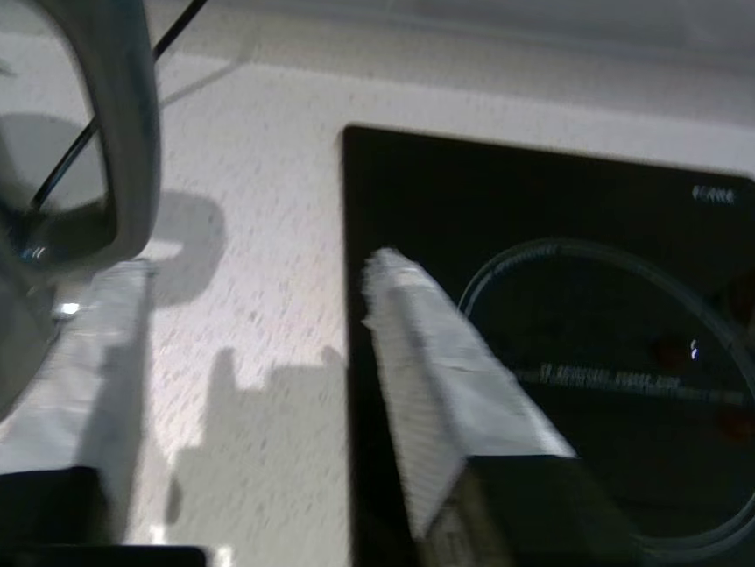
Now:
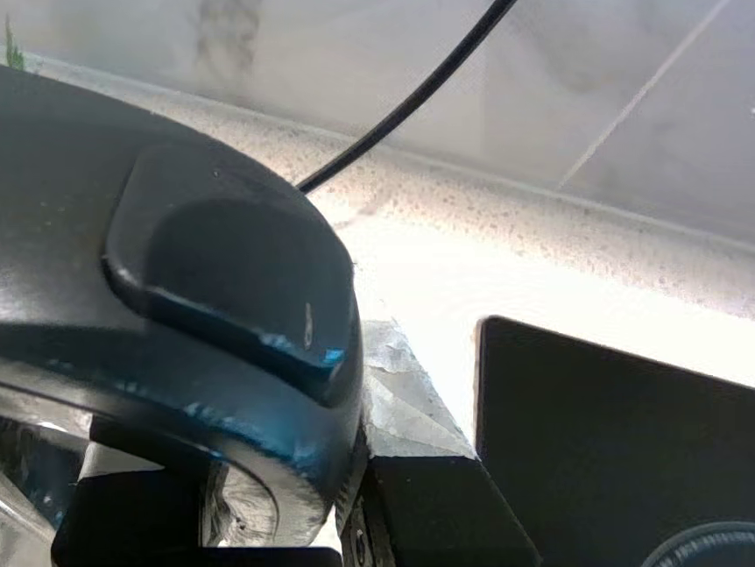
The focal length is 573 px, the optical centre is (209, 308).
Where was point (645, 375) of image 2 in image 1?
[473, 152]
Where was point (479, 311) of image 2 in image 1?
[339, 124]
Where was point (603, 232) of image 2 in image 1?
[429, 43]
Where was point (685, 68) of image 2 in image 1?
out of view
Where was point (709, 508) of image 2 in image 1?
[520, 236]
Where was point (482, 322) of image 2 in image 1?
[342, 130]
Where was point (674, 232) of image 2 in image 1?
[484, 34]
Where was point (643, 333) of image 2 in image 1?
[471, 122]
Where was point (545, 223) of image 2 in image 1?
[383, 42]
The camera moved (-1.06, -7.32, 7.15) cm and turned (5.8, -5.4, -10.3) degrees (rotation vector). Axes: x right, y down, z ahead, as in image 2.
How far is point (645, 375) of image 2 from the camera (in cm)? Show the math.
Same point in image 1: (473, 152)
Lens distortion: small
With the camera's turn undone = (473, 152) rotated by (-5.8, 5.4, 10.3) degrees = (555, 262)
Disparity in y = 262 - 375 = -113 px
Pixels from centre = 262 - 308 = -46 px
Depth = (focal length · move down - pixels from centre · move ahead) / disparity = (573 · (-7.32) - (-46) · 7.15) / (-113) = (-4194.36 - (-328.9)) / (-113) = -3865.46 / (-113) = 34.2 cm
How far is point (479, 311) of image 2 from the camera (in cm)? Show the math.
Same point in image 1: (339, 124)
Lens distortion: small
With the camera's turn undone = (339, 124) rotated by (-5.8, 5.4, 10.3) degrees = (419, 212)
Disparity in y = 212 - 311 = -99 px
Pixels from centre = 212 - 308 = -96 px
Depth = (focal length · move down - pixels from centre · move ahead) / disparity = (573 · (-7.32) - (-96) · 7.15) / (-99) = (-4194.36 - (-686.4)) / (-99) = -3507.96 / (-99) = 35.4 cm
